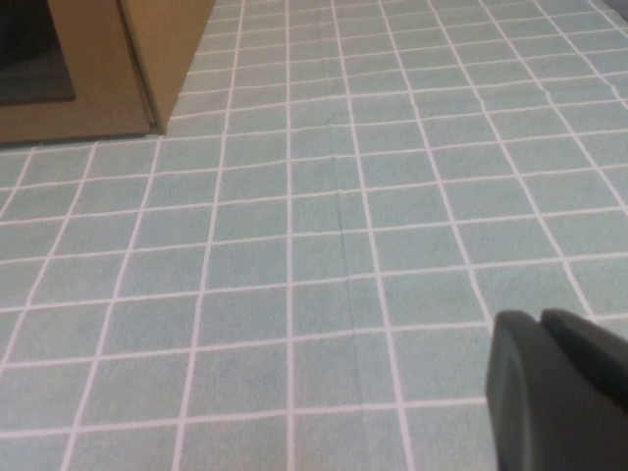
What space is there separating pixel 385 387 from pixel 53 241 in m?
0.223

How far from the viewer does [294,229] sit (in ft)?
1.145

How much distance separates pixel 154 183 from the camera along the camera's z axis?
399 mm

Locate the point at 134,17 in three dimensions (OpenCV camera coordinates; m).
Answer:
(-0.112, -0.148, 0.393)

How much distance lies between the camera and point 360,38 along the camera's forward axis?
0.545 metres

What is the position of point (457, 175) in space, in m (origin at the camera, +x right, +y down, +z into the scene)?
(0.095, -0.042, 0.374)

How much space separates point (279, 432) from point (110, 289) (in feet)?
0.438

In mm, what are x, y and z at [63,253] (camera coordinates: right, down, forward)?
(-143, 7, 352)

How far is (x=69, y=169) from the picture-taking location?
1.382 ft

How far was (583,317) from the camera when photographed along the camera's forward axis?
0.281 metres

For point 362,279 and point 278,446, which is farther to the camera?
point 362,279

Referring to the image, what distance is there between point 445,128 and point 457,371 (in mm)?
208

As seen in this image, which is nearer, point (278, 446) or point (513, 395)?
point (513, 395)

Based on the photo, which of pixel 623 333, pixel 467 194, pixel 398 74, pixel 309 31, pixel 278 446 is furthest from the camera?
pixel 309 31

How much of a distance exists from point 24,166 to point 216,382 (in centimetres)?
25.6

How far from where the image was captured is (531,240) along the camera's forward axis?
32.4 cm

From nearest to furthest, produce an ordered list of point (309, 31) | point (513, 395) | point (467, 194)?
point (513, 395) < point (467, 194) < point (309, 31)

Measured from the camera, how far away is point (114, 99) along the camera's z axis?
1.382ft

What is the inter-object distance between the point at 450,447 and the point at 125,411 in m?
0.141

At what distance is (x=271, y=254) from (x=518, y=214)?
14.3 centimetres

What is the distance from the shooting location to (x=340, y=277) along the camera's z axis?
316 mm

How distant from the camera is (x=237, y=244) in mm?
343

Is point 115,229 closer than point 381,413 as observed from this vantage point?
No
